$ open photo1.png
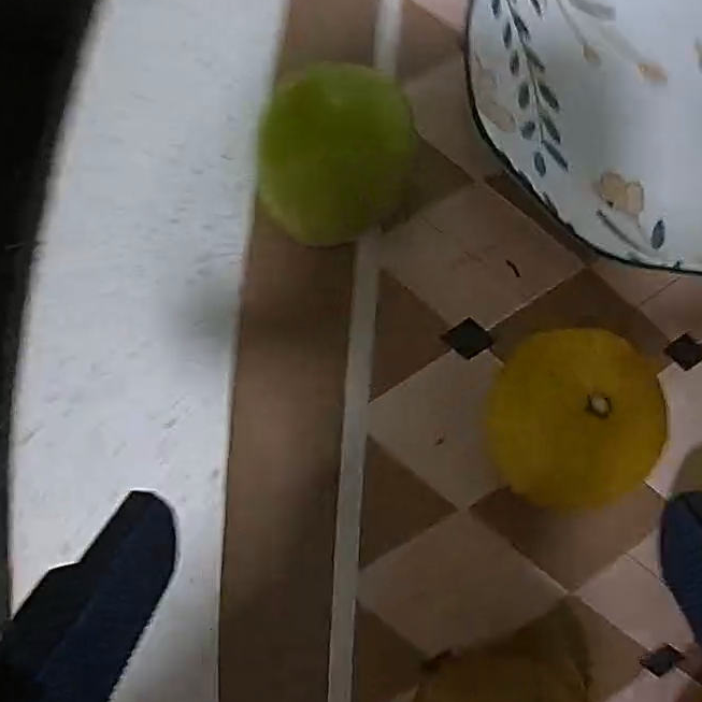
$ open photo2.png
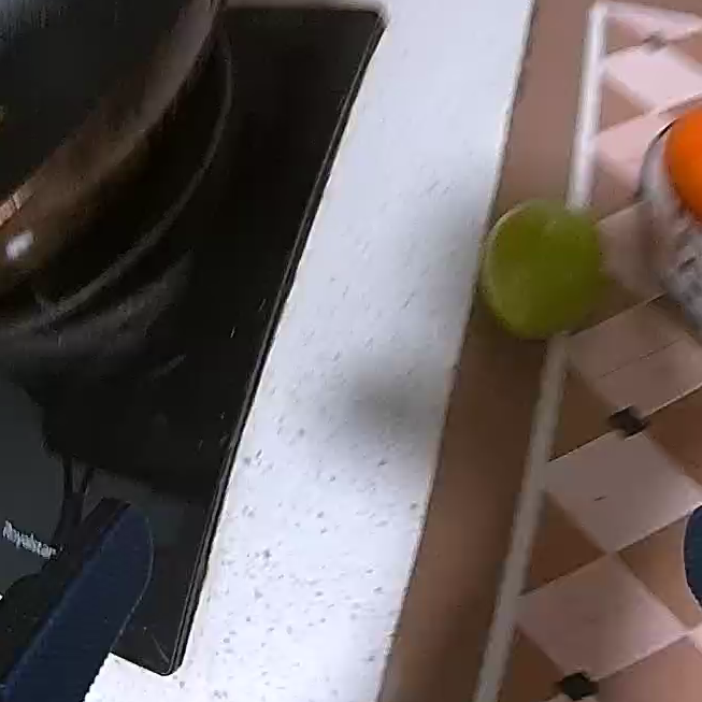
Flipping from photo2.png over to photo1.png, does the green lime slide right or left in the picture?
Left

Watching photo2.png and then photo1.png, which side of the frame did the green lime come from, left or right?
Right

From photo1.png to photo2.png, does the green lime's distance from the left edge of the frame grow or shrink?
Grow

